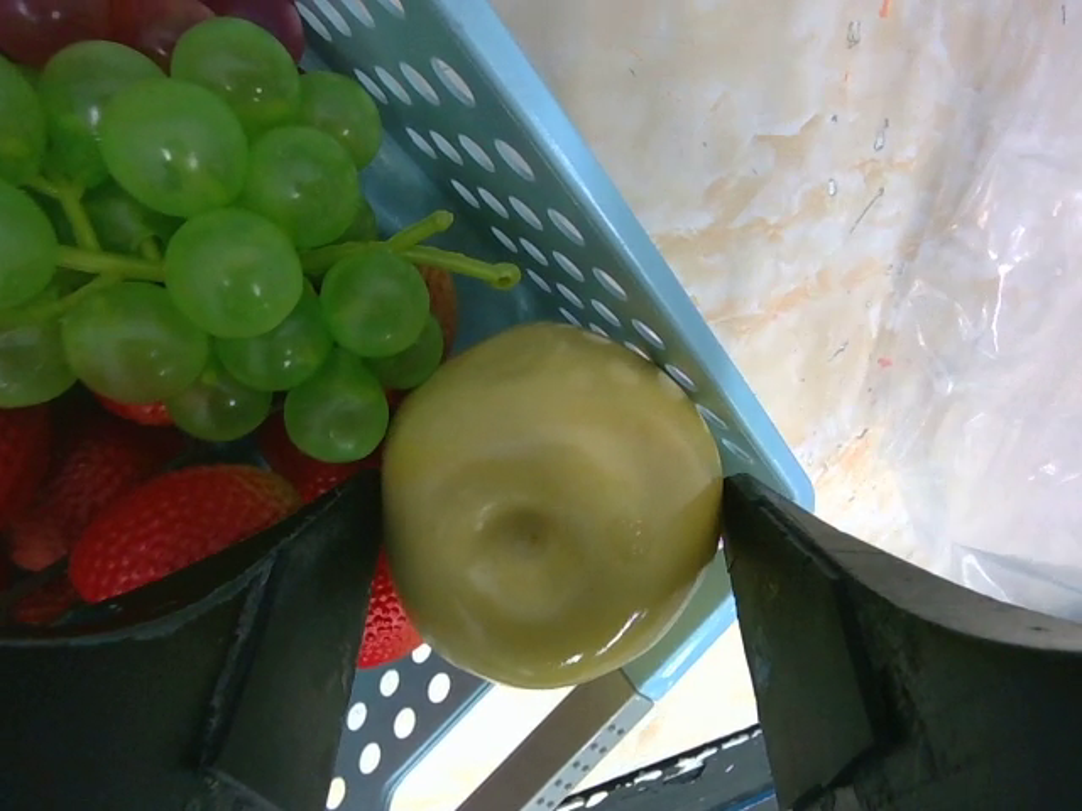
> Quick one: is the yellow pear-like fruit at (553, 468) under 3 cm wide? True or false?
False
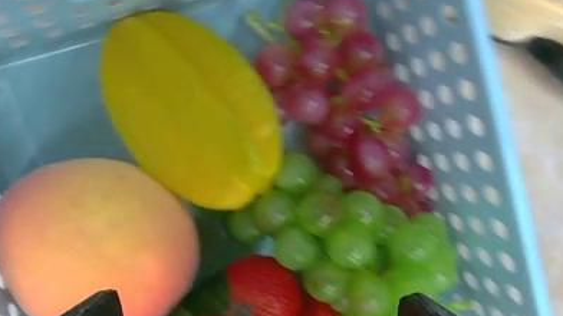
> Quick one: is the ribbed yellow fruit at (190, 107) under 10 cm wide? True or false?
True
